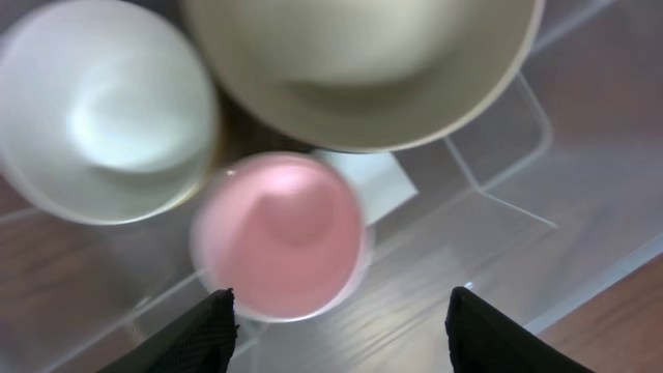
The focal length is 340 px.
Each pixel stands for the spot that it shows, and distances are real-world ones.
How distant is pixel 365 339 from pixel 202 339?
0.212m

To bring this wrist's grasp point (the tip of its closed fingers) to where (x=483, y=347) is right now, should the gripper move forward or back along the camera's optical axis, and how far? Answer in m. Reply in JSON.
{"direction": "back", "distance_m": 0.017}

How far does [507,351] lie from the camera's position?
68 millimetres

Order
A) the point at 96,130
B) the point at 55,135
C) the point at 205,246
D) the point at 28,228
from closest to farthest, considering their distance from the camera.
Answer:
the point at 205,246 → the point at 55,135 → the point at 96,130 → the point at 28,228

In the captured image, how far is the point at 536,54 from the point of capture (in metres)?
0.257

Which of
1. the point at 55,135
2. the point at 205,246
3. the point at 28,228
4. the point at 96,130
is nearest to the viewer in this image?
the point at 205,246

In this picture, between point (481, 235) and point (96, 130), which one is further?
point (481, 235)

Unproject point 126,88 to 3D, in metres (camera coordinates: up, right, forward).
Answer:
(0.066, -0.138, 0.222)

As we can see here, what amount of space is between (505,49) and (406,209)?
131mm

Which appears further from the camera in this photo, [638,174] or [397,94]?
[638,174]

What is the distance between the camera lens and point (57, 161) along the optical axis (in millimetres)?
199

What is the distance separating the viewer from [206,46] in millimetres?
150

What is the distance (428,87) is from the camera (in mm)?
203

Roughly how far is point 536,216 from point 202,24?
26.7 cm

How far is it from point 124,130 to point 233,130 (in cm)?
7.1

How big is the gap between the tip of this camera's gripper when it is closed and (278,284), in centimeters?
7.0

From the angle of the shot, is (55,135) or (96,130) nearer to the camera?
(55,135)

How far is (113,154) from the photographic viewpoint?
225 mm

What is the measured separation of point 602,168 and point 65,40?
0.376 meters

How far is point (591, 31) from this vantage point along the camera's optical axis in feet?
0.846

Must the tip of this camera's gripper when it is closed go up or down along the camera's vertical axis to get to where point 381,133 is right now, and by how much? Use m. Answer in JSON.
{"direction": "up", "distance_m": 0.062}

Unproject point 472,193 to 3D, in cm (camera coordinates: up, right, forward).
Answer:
(-0.5, 10.9, 26.2)

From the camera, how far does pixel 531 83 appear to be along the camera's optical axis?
25.9cm

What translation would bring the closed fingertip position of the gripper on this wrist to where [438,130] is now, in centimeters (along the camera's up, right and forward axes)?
(6.1, 5.1, 6.4)

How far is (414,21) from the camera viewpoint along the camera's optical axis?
214 millimetres

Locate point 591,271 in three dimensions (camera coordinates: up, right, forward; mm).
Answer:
(-69, 211, 272)

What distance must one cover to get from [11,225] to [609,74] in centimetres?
47.3
